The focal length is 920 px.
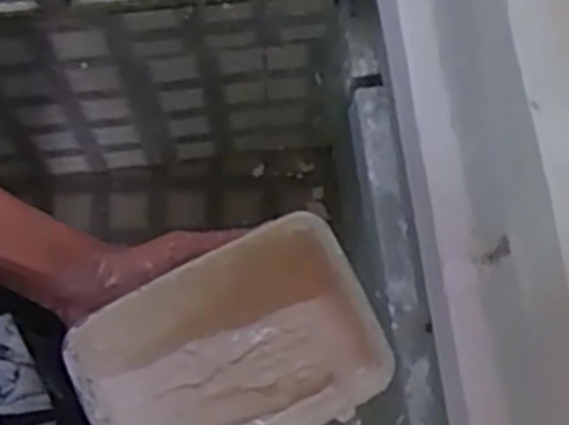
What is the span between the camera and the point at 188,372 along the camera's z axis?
548 mm

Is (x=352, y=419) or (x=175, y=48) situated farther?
(x=352, y=419)

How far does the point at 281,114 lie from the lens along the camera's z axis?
4.904ft

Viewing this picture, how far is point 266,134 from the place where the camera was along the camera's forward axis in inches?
60.68

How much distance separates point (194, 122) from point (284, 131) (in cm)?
16.2

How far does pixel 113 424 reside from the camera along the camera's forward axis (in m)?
0.526

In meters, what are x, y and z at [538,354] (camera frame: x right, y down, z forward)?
(0.202, 0.113, 0.730)

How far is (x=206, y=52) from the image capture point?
1266mm

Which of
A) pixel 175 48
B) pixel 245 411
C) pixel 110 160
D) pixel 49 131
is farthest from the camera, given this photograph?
pixel 110 160

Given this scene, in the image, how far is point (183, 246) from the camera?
0.540 m

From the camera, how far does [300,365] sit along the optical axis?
55.1cm

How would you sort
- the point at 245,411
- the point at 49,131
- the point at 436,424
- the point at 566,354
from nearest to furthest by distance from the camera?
the point at 245,411
the point at 566,354
the point at 436,424
the point at 49,131

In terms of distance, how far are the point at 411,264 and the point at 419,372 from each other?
120mm

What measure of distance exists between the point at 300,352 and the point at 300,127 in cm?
103.4

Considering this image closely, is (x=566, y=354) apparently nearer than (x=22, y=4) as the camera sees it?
Yes

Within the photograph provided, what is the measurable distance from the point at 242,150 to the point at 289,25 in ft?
1.235

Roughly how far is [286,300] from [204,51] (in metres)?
0.756

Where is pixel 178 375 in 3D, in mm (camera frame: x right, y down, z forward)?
(-63, 97, 547)

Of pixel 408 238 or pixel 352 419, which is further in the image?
pixel 352 419

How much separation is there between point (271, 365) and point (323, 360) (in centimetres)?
3.1

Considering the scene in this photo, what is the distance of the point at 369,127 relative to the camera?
1.108 m

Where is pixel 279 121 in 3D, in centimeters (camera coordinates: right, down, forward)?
(-0.8, -14.9, 151.0)

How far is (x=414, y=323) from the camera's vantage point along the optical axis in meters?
1.036
